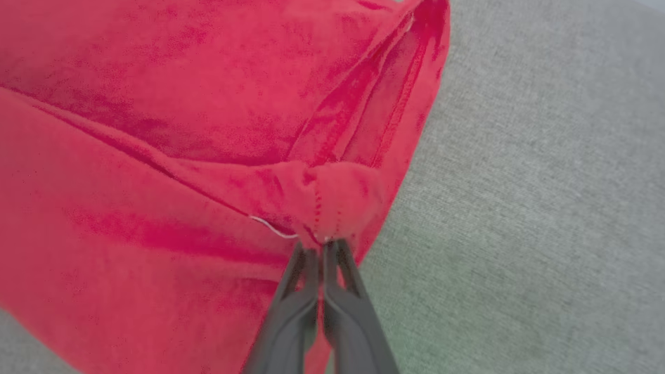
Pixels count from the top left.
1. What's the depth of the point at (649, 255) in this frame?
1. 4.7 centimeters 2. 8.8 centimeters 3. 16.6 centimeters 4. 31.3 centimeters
3. 16.6 centimeters
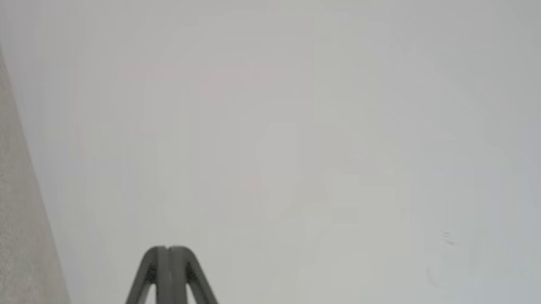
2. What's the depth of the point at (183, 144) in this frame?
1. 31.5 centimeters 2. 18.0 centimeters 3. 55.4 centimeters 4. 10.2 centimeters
3. 55.4 centimeters
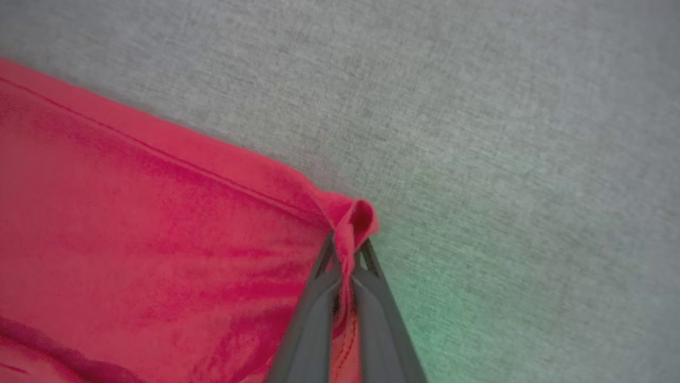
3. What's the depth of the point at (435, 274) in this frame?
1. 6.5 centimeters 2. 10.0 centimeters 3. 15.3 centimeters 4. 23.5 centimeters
2. 10.0 centimeters
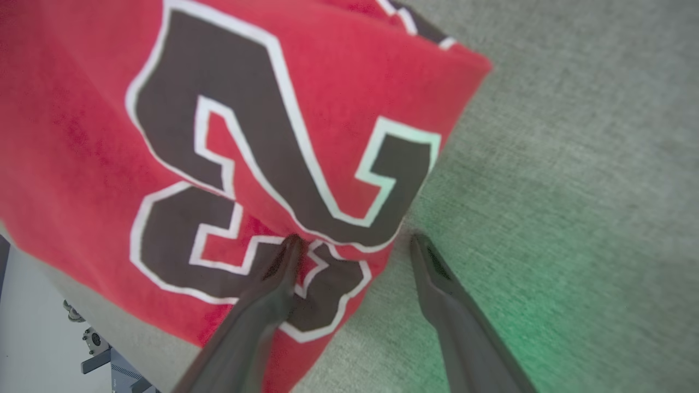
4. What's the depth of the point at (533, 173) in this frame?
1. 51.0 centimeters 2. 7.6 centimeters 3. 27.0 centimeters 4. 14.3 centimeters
2. 7.6 centimeters
